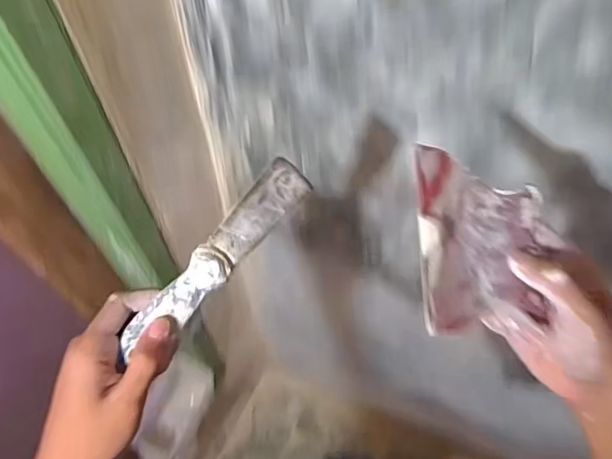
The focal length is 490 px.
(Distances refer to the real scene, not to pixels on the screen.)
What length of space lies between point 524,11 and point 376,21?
0.11m

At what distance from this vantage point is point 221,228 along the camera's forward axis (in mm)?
363

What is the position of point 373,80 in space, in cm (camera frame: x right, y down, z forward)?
(6.4, -14.2, 47.6)

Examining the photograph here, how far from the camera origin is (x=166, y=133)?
57.9 cm

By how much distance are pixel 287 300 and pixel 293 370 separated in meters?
0.62

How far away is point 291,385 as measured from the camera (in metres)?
1.68

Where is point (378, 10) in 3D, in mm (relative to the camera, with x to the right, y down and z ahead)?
(58, -178, 409)

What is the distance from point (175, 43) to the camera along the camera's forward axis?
517mm

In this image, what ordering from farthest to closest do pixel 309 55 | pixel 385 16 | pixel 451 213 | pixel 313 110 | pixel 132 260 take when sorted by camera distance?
pixel 132 260 → pixel 313 110 → pixel 309 55 → pixel 385 16 → pixel 451 213

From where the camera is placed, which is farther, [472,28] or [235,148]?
[235,148]

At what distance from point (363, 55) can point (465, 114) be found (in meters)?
0.11

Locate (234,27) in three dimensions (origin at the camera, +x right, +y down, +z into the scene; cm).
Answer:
(-7.0, -19.8, 48.6)

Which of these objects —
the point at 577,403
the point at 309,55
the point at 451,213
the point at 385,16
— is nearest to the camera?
the point at 451,213

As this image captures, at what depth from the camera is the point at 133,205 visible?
557 mm

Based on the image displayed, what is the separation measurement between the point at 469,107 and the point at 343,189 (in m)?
0.22

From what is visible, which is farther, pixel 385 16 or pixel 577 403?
pixel 385 16

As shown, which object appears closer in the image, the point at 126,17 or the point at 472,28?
the point at 472,28

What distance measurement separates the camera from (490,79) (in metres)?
0.42

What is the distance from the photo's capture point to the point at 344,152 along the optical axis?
581 millimetres

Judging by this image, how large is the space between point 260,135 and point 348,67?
180 mm

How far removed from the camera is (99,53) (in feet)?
1.39

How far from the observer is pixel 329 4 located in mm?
425

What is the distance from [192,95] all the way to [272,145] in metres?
0.11
